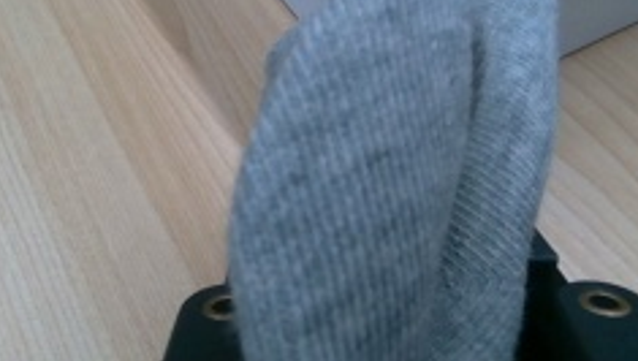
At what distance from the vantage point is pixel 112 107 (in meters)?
0.217

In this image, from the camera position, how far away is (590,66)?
0.789 feet

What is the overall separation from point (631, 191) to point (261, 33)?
15.2 centimetres

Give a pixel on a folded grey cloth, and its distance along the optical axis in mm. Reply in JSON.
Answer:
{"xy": [395, 199], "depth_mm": 57}

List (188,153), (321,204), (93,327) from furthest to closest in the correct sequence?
(188,153) > (93,327) > (321,204)

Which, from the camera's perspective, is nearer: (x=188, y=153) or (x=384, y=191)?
(x=384, y=191)

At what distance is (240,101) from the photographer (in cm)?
22.1

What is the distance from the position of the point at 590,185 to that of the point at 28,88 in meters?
0.208

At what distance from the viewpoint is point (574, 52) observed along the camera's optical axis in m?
0.244

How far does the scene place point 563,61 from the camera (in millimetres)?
241

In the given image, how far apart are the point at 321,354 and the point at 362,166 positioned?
1.8 centimetres

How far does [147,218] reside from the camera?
0.631ft

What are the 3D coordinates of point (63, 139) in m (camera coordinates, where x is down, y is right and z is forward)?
(-0.014, -0.089, 0.208)

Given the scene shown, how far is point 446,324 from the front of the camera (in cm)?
6.9

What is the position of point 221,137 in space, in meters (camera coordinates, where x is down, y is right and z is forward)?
(-0.016, -0.035, 0.211)

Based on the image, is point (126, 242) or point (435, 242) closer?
point (435, 242)

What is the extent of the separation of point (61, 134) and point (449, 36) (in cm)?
18.1

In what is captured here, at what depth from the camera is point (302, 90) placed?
0.056 m
